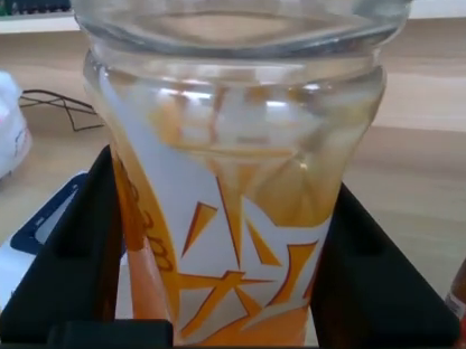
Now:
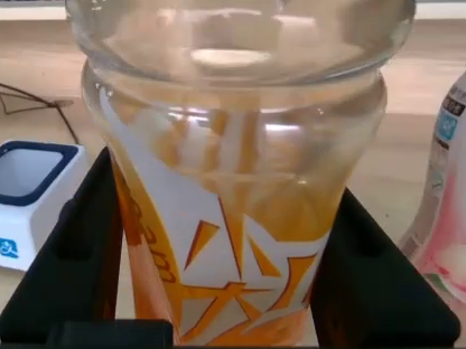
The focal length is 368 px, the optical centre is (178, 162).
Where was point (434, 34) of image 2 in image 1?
out of view
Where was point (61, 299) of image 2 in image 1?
on the gripper
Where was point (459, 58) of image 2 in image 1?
out of view
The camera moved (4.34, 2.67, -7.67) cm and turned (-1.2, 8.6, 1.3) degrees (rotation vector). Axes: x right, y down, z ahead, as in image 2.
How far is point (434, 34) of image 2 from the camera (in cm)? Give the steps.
In image 1: out of view, so can't triangulate
Depth by eye ≈ 49.6 cm
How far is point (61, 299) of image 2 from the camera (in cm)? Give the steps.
In image 1: it moves with the camera, so can't triangulate
Depth by eye ≈ 6.9 cm
